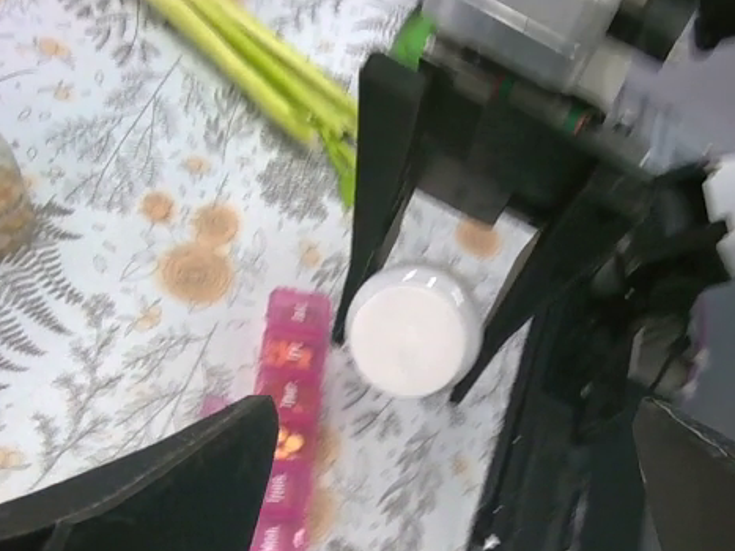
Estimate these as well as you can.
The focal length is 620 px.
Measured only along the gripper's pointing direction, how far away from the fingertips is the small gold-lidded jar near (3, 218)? About 18.8 cm.
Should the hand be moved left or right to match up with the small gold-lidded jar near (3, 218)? Left.
